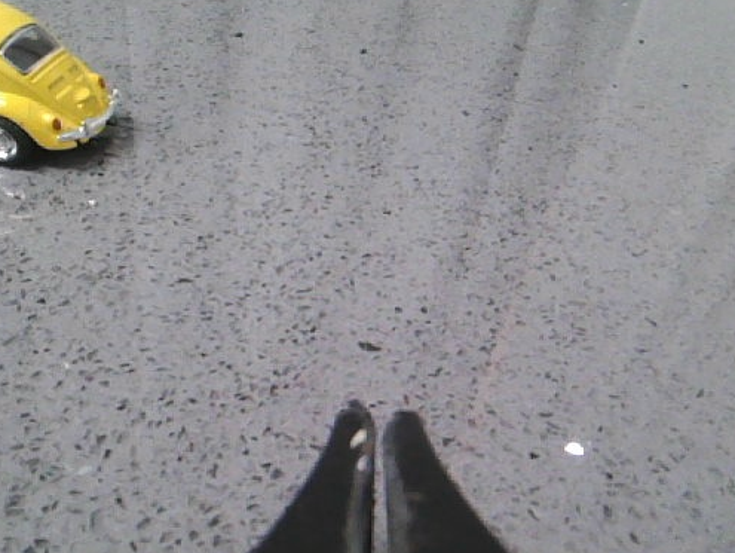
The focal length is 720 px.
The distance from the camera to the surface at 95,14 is 361 millimeters.
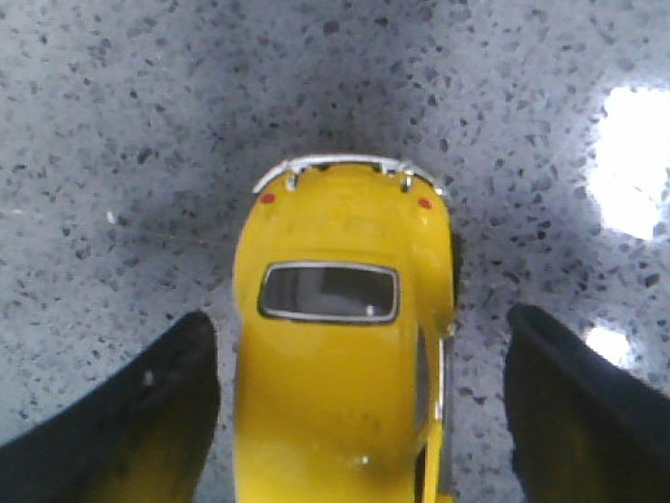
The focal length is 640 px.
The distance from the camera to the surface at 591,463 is 79 millimeters.
